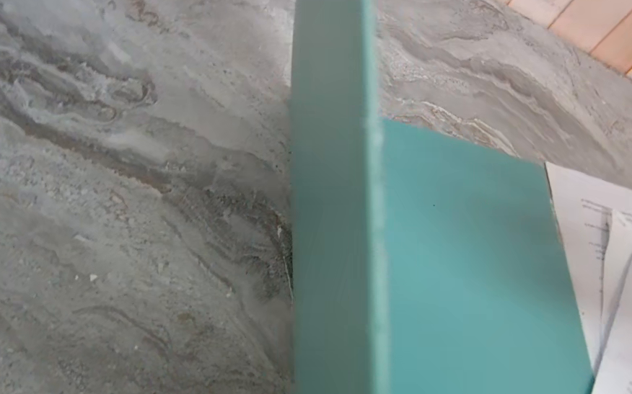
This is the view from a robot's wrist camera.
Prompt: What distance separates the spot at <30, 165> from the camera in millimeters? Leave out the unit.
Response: 272

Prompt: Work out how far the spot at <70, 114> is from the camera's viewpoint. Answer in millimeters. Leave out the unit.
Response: 295

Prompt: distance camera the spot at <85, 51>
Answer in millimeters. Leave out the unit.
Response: 320

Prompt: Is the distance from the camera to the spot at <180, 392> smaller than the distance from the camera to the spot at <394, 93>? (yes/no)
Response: yes

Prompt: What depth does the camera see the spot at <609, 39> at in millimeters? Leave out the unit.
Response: 627

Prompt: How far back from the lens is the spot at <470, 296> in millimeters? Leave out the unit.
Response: 348

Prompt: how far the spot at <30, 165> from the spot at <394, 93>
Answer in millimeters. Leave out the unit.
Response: 274

